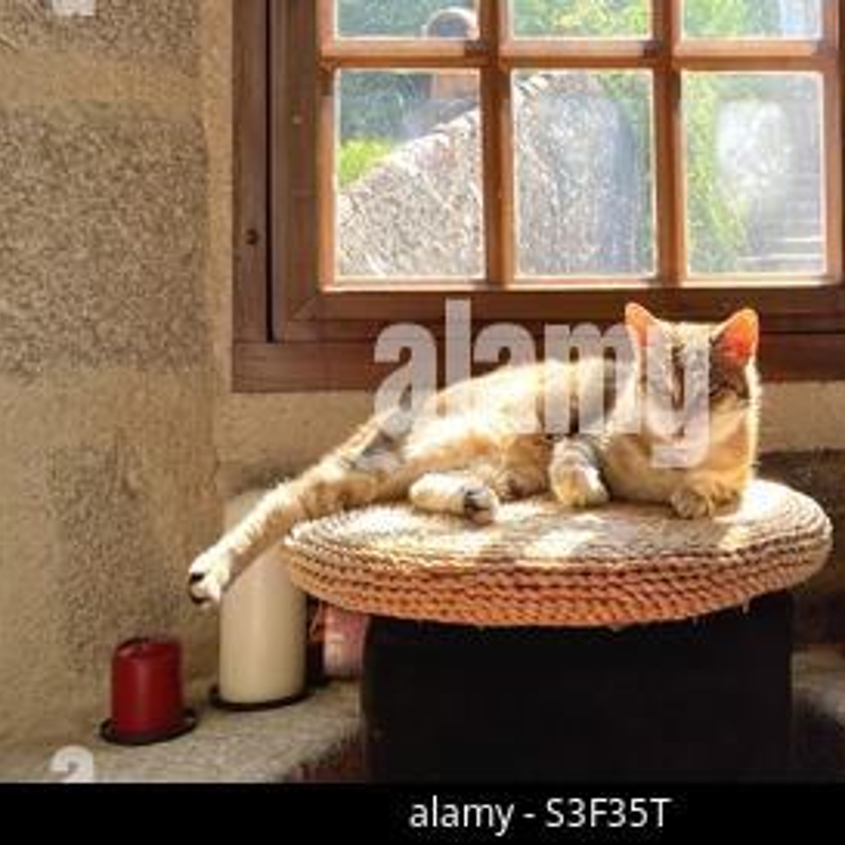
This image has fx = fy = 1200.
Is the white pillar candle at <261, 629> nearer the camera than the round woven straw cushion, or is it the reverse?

round woven straw cushion

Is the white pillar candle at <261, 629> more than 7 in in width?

No.

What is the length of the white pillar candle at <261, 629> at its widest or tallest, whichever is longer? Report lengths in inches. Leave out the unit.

7.3

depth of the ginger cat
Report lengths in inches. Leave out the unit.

40.1

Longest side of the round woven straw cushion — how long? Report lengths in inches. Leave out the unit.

14.4

